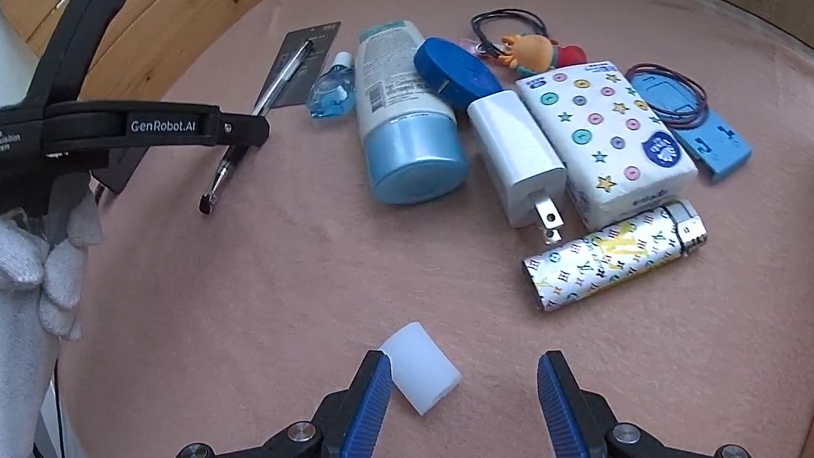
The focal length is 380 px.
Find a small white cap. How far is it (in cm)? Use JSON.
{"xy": [425, 375], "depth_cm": 12.9}
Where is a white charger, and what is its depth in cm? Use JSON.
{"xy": [527, 170], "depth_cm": 12.8}
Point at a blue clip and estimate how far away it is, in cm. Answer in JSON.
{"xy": [713, 142], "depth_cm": 15.4}
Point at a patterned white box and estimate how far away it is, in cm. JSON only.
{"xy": [625, 165], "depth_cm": 13.1}
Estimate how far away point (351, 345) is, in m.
0.15
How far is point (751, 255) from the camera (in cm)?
13.8
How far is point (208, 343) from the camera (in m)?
0.16
